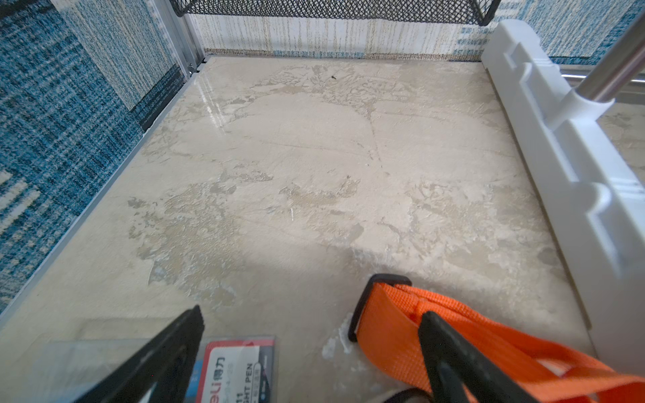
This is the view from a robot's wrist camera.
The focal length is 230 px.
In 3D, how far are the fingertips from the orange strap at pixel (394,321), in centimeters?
Roughly 4.2 centimeters.
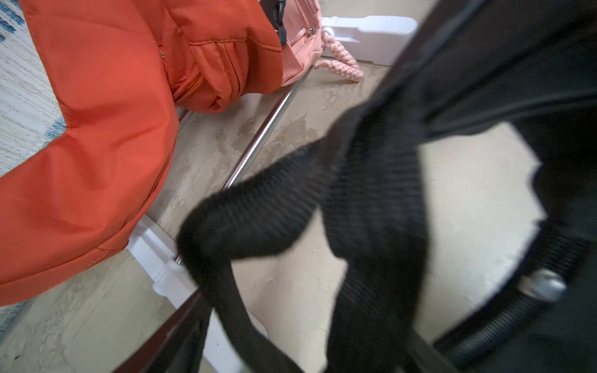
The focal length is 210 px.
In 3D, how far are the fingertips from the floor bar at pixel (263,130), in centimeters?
Roughly 24.9 centimeters.
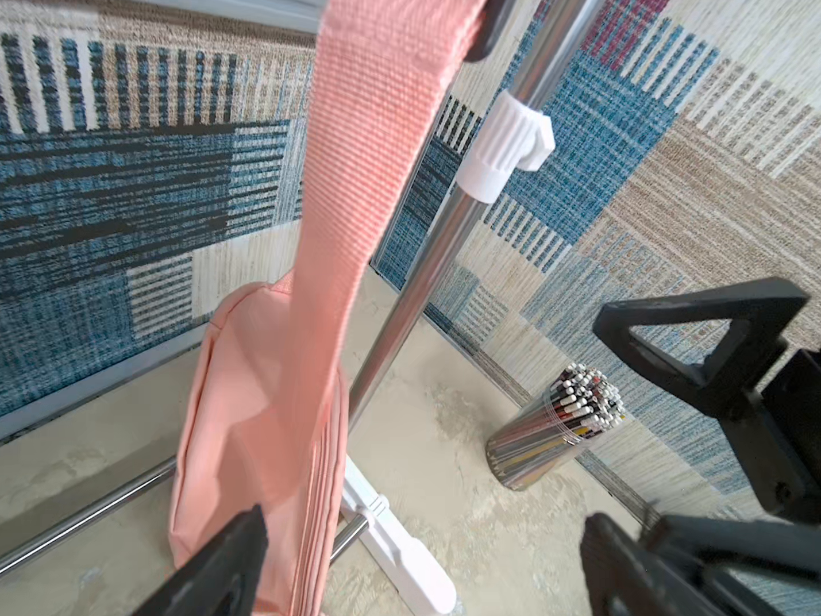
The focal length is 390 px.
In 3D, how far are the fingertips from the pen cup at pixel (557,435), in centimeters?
Roughly 42.3 centimeters.
